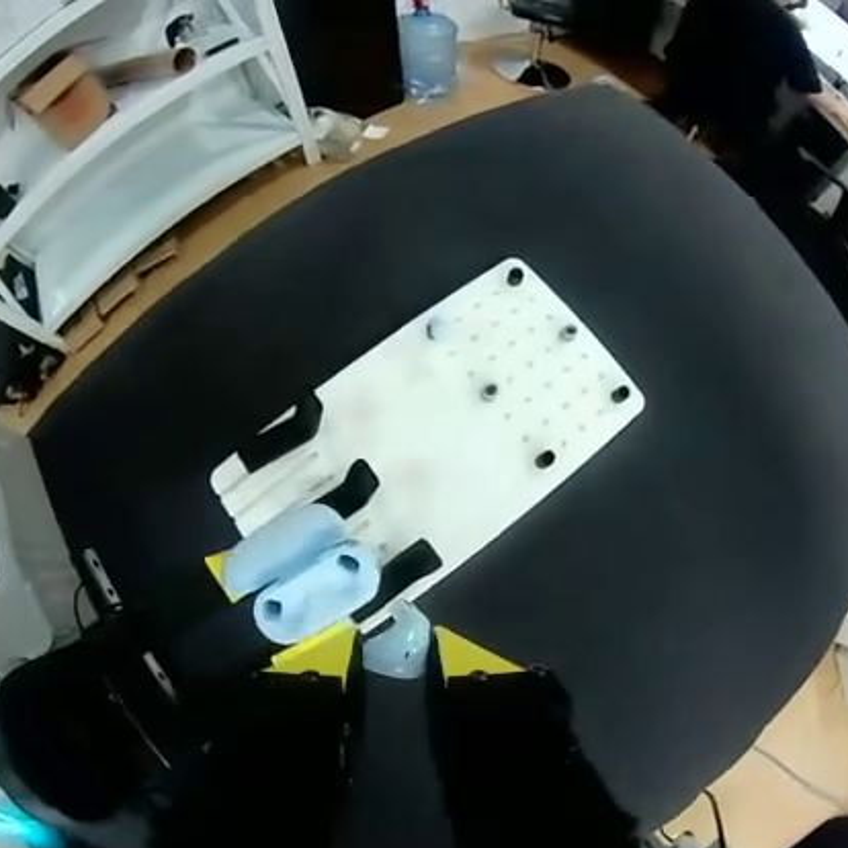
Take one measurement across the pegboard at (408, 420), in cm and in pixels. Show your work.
True size ≈ 15.8 cm
Endpoints: (361, 358), (498, 535)
Apparent size = √((498 − 361)² + (535 − 358)²) = 224 px
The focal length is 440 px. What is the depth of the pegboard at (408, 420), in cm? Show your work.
Distance = focal length × true size / apparent size = 440 × 15.8 / 224 = 31.0 cm
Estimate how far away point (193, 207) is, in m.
1.082
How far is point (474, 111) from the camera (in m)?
1.220
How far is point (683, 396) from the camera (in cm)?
29.6
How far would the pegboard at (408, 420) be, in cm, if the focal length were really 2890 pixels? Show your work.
Distance = focal length × true size / apparent size = 2890 × 15.8 / 224 = 203.8 cm
